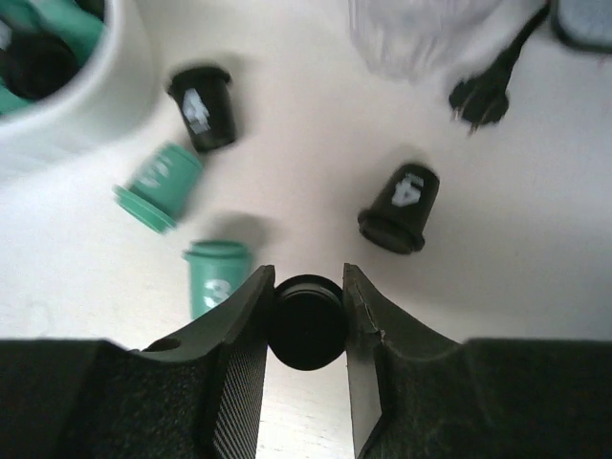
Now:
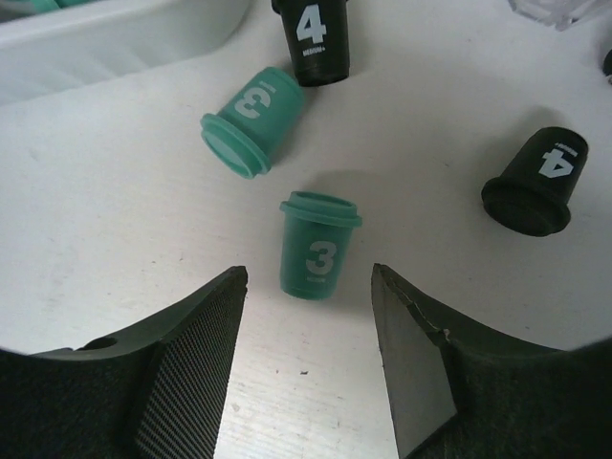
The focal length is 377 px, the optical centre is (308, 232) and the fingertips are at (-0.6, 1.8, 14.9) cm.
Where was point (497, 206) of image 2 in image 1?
[370, 232]
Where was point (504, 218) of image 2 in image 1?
[380, 242]
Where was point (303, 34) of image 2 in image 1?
[191, 118]
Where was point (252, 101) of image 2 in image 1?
[154, 174]
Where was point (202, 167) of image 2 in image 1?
[125, 231]
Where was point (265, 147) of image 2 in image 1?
[167, 210]
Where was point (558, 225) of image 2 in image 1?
[416, 247]
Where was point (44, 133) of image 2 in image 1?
out of view
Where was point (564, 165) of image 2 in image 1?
[412, 193]
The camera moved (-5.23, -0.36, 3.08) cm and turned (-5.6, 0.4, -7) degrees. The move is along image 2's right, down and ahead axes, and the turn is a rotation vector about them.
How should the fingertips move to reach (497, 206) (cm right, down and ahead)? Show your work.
Same point in image 1: (370, 232)
Lens distortion: small
Without the rotation = (370, 232) rotated by (5.6, -0.4, 7) degrees = (369, 203)
Parallax in x = 369 - 497 = -128 px
Pixels from centre = 369 - 308 = 61 px
Depth = (focal length · move right - pixels from centre · move ahead) / parallax = (377 · (-5.23) - 61 · 3.08) / (-128) = (-1971.71 - 187.88) / (-128) = -2159.59 / (-128) = 16.9 cm
Right of the camera = (x - centre x) · depth / focal length = (497 - 308) · 16.9 / 377 = 8.5 cm
Down from the camera = (y - centre y) · depth / focal length = (206 - 232) · 16.9 / 377 = -1.2 cm
Offset = (right, down, depth) - fingertips = (8.5, -1.2, 16.9) - (-0.6, 1.8, 14.9) = (9.1, -3.0, 2.0) cm
Would the fingertips close on that exact spot? no
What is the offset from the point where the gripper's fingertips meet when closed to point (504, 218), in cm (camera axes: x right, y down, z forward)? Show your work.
Same point in image 1: (380, 242)
Lens distortion: small
Without the rotation = (380, 242) rotated by (5.6, -0.4, 7) degrees = (378, 214)
Parallax in x = 378 - 504 = -126 px
Pixels from centre = 378 - 308 = 70 px
Depth = (focal length · move right - pixels from centre · move ahead) / parallax = (377 · (-5.23) - 70 · 3.08) / (-126) = (-1971.71 - 215.6) / (-126) = -2187.31 / (-126) = 17.4 cm
Right of the camera = (x - centre x) · depth / focal length = (504 - 308) · 17.4 / 377 = 9.0 cm
Down from the camera = (y - centre y) · depth / focal length = (218 - 232) · 17.4 / 377 = -0.6 cm
Offset = (right, down, depth) - fingertips = (9.0, -0.6, 17.4) - (-0.6, 1.8, 14.9) = (9.6, -2.4, 2.5) cm
Would the fingertips close on that exact spot? no
